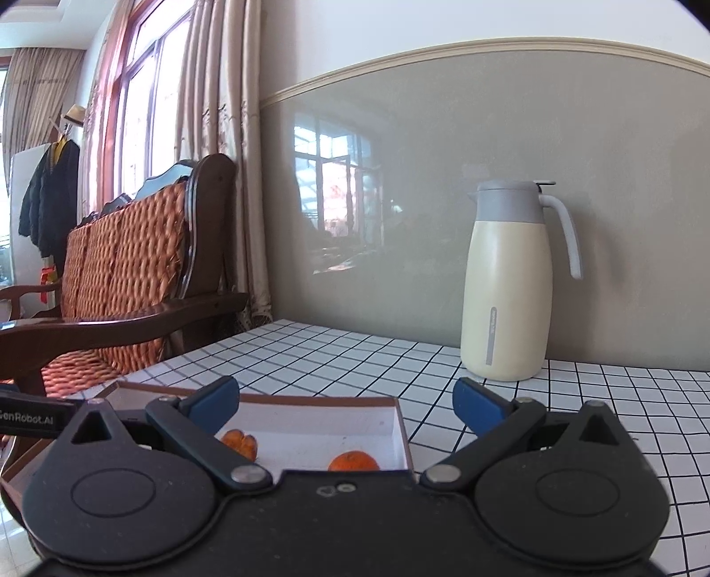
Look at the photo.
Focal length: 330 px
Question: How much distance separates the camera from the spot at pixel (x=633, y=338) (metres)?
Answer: 0.406 m

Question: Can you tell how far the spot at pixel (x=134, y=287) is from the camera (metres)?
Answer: 0.777 m

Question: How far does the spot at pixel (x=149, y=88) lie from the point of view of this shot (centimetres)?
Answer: 121.8 cm

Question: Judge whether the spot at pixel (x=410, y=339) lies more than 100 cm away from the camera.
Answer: Nope

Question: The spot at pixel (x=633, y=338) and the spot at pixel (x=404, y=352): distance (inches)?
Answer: 16.4 in

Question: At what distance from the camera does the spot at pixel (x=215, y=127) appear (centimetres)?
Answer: 74.0 cm

